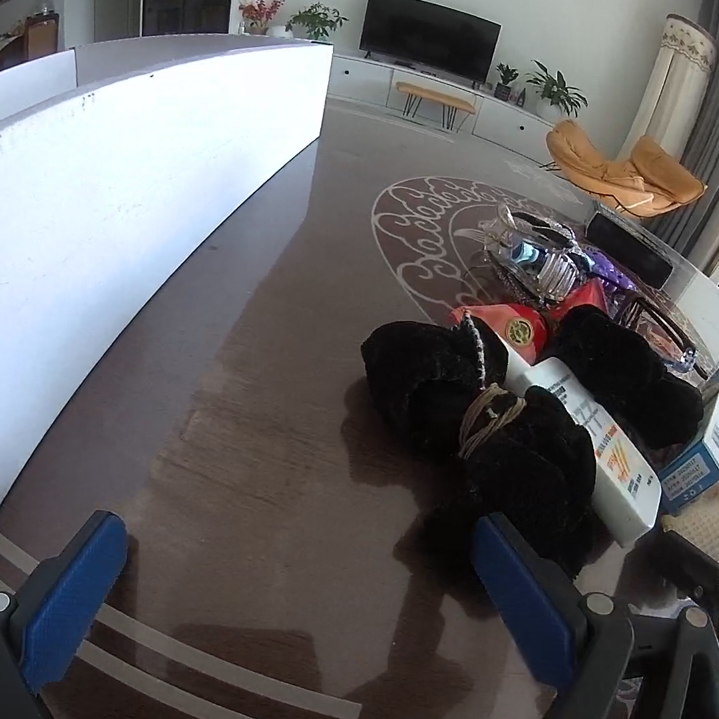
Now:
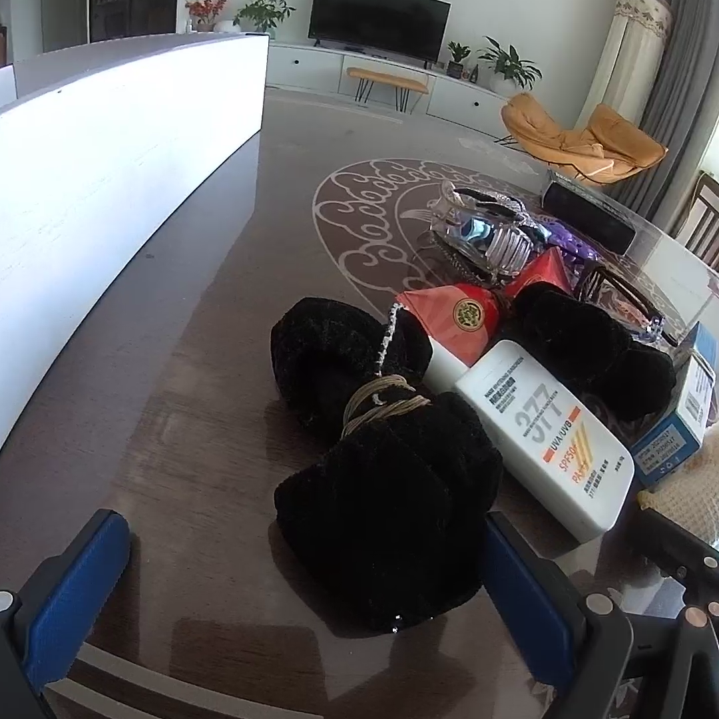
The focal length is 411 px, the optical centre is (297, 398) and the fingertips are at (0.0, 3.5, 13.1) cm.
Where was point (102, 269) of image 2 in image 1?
[171, 254]
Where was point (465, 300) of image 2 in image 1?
[517, 318]
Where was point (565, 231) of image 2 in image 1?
[607, 261]
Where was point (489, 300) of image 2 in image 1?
[538, 320]
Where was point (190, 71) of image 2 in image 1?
[259, 72]
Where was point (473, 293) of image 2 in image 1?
[523, 312]
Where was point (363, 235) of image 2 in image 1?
[419, 249]
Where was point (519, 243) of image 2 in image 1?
[566, 269]
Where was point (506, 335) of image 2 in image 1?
[553, 353]
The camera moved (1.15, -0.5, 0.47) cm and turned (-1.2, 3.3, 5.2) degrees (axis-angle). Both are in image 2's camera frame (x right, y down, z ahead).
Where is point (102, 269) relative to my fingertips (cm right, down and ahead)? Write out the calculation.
Match in image 1: (171, 254)
Lens distortion: too large to triangulate
Depth ≈ 15.5 cm
Right of the camera ≈ -8.3 cm
Down from the camera ≈ -5.5 cm
From the fingertips = (right, down, depth) - fingertips = (-8.3, -5.5, 15.5) - (0.0, 3.5, 13.1) = (-8.3, -9.0, 2.4) cm
If I closed now, would that point be between the fingertips? no
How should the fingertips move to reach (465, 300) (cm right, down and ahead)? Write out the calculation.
Match in image 1: (517, 318)
Lens distortion: too large to triangulate
Depth ≈ 14.5 cm
Right of the camera ≈ 6.5 cm
Down from the camera ≈ -3.8 cm
From the fingertips = (right, down, depth) - fingertips = (6.5, -3.8, 14.5) - (0.0, 3.5, 13.1) = (6.5, -7.3, 1.4) cm
If I closed now, would that point be between the fingertips? no
